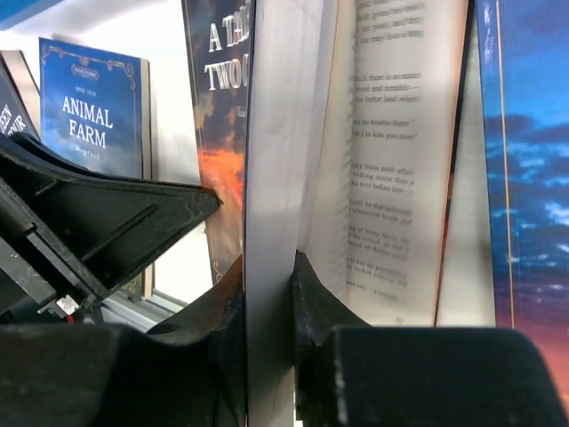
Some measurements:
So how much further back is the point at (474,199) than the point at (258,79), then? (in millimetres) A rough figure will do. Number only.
43
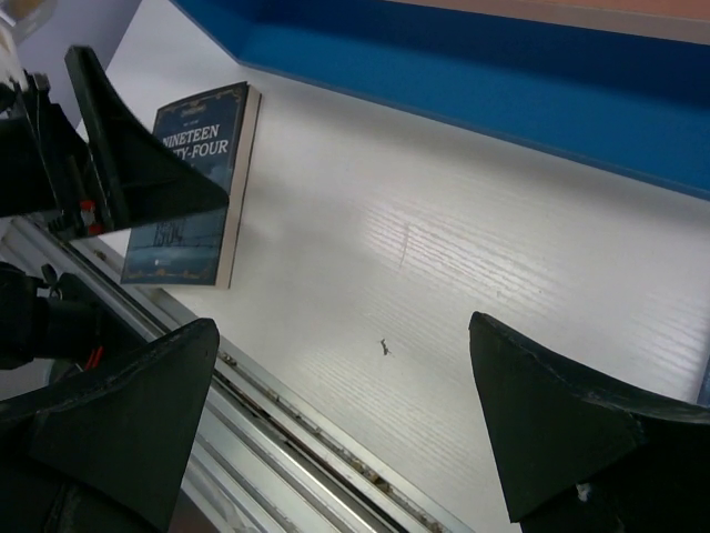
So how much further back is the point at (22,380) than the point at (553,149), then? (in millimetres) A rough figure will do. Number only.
228
